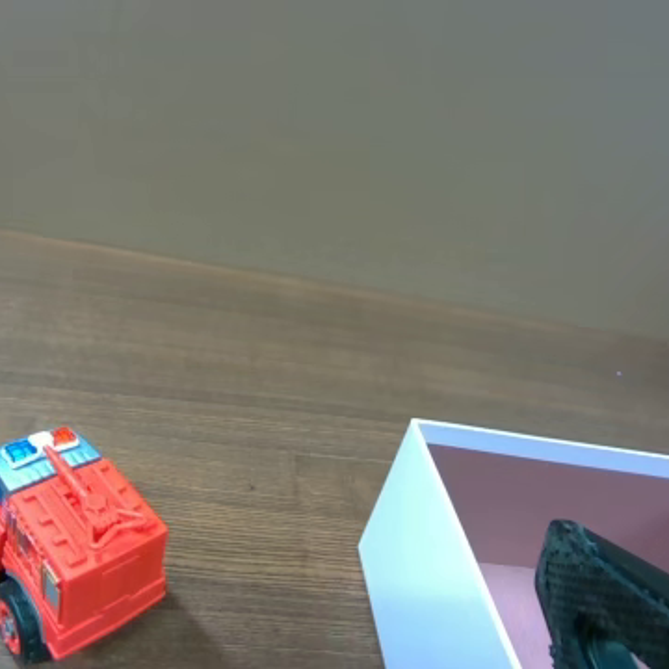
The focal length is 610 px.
The gap between the jaw tips and the red toy truck seen at (x=62, y=536) is about 0.126 m.
